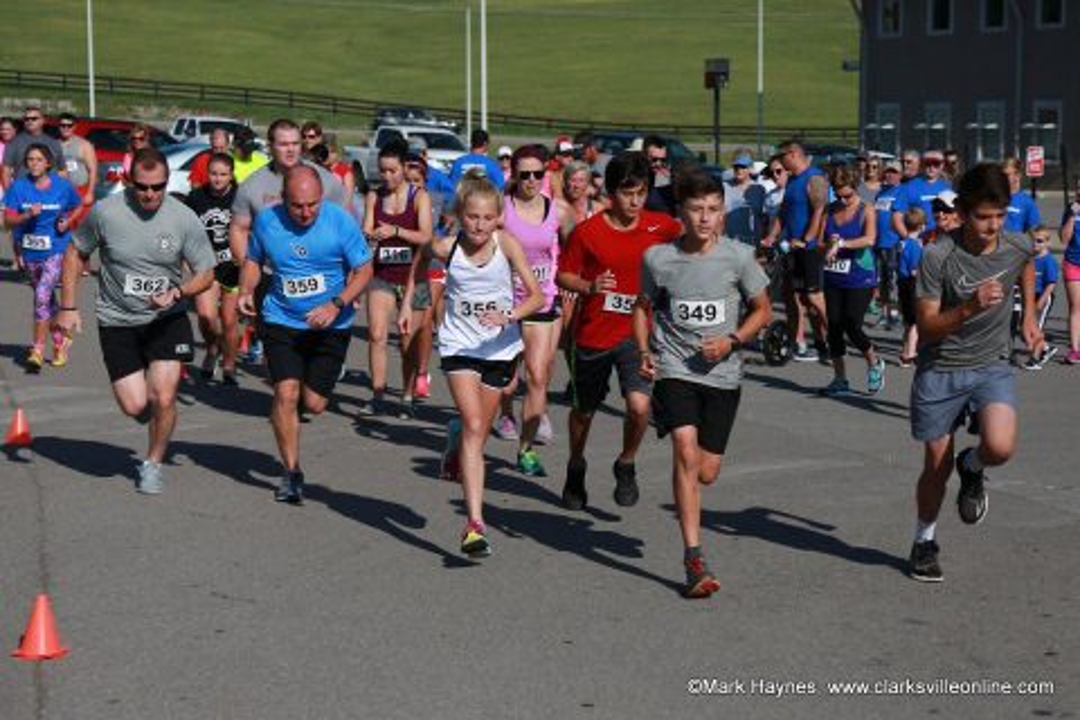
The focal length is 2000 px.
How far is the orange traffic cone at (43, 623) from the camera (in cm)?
693.8
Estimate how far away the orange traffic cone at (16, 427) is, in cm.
1196.9
